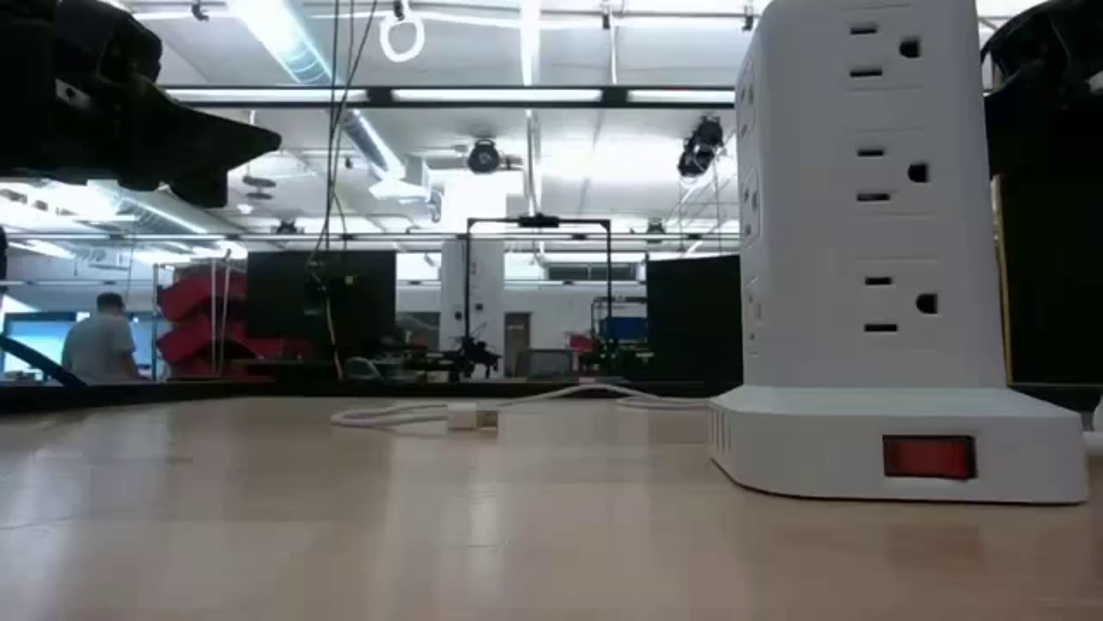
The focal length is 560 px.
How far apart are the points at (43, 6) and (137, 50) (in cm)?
7.3
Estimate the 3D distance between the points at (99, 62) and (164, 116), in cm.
5.2
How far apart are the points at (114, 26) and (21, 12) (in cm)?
7.5
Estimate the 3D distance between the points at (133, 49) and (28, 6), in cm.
7.1
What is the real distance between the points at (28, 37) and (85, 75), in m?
0.07
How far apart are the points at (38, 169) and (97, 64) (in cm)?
7.6
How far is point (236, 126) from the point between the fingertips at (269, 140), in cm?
2.0
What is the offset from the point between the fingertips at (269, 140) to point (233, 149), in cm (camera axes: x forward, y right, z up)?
-1.1, -1.8, -0.9
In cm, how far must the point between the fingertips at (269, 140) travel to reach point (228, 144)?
2.5
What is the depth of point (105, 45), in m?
0.36
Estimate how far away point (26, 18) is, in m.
0.37
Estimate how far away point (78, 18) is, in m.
0.35
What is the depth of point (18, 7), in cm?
36.6
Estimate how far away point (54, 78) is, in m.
0.29
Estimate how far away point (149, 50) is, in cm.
39.1
